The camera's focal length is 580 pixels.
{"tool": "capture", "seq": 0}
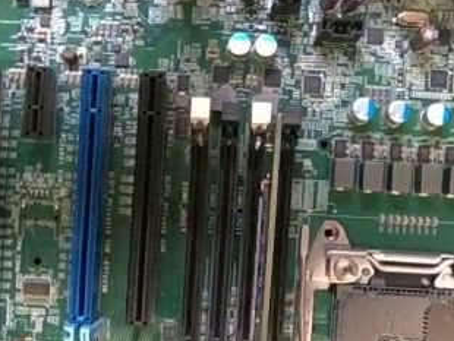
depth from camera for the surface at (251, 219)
20.8 centimeters

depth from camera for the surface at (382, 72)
21.6 centimeters

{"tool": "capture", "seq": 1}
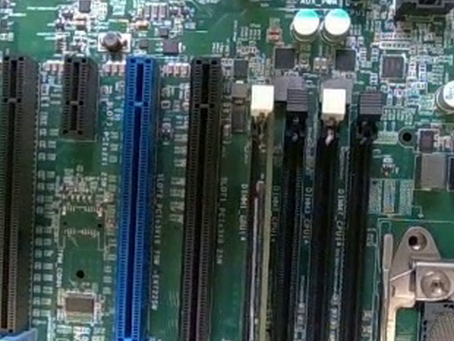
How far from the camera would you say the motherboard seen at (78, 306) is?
18.6 centimeters

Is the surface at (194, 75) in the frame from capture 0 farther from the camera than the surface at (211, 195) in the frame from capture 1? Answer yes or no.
Yes

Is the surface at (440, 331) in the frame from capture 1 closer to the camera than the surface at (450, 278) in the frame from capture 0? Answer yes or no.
Yes

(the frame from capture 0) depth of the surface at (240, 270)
20.6 centimeters

